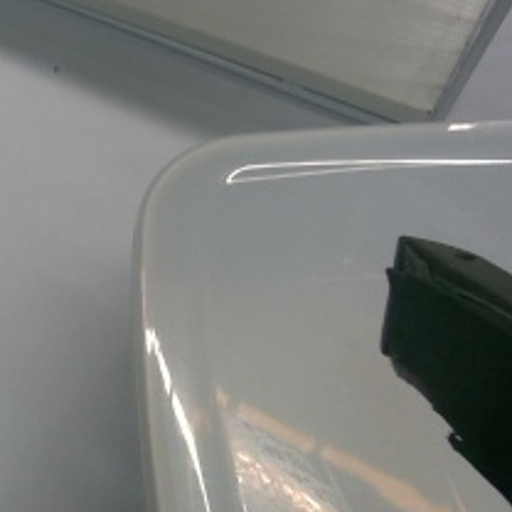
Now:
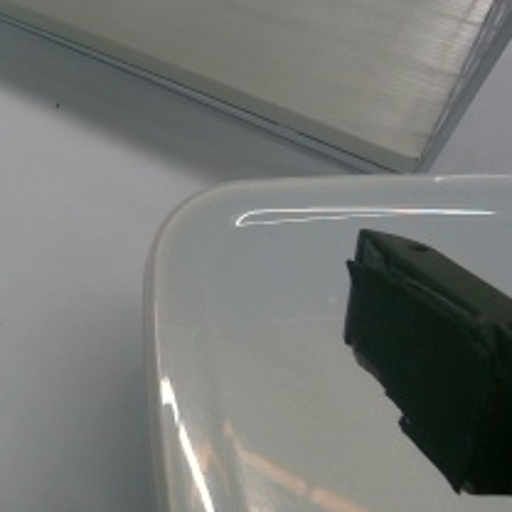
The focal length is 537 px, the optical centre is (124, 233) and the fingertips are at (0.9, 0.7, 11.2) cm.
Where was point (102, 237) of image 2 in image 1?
[97, 205]
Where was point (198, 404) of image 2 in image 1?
[189, 372]
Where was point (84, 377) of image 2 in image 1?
[75, 352]
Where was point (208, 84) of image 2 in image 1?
[210, 42]
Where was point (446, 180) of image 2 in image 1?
[455, 129]
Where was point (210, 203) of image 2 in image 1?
[200, 161]
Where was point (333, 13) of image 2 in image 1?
out of view
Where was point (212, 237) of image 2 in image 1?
[204, 197]
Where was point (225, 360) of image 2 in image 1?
[221, 325]
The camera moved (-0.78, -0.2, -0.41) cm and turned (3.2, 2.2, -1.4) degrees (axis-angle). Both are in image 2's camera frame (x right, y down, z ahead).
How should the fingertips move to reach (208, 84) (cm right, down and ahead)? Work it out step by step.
Same point in image 1: (210, 42)
Lens distortion: small
Corrected for the turn = (210, 42) rotated by (-3.2, -2.2, 1.4) degrees = (192, 78)
Disparity in x = 192 - 208 = -16 px
Pixels from centre = 192 - 124 = 68 px
Depth = (focal length · move right - pixels from centre · move ahead) / disparity = (537 · (-0.78) - 68 · (-0.41)) / (-16) = (-418.86 - (-27.88)) / (-16) = -390.98 / (-16) = 24.4 cm
Right of the camera = (x - centre x) · depth / focal length = (208 - 124) · 24.4 / 537 = 3.8 cm
Down from the camera = (y - centre y) · depth / focal length = (84 - 233) · 24.4 / 537 = -6.8 cm
From the fingertips = (right, down, depth) - fingertips = (3.8, -6.8, 24.4) - (0.9, 0.7, 11.2) = (2.9, -7.5, 13.2) cm
Would closing now pinch that exact spot? no
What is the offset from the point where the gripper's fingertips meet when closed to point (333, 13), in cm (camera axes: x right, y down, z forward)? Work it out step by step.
Same point in image 1: out of view, so can't triangulate
Depth ≈ 28.1 cm
Right of the camera = (x - centre x) · depth / focal length = (333 - 124) · 28.1 / 537 = 10.9 cm
Down from the camera = (y - centre y) · depth / focal length = (13 - 233) · 28.1 / 537 = -11.5 cm
From the fingertips = (right, down, depth) - fingertips = (10.9, -11.5, 28.1) - (0.9, 0.7, 11.2) = (10.0, -12.2, 16.9) cm
Would closing now pinch that exact spot? no
